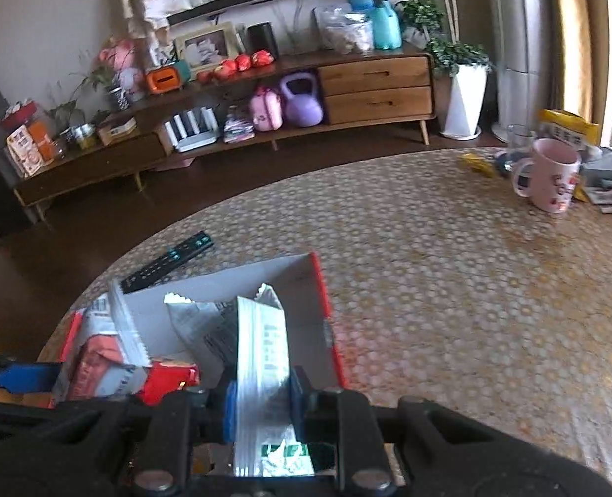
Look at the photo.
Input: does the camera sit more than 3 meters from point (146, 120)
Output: No.
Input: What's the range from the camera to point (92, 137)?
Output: About 182.4 centimeters.
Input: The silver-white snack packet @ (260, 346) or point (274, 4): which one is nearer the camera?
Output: The silver-white snack packet @ (260, 346).
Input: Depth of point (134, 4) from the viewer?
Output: About 144.5 centimeters.
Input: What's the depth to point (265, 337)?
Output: About 13.8 centimeters.
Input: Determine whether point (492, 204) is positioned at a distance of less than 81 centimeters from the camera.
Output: Yes.
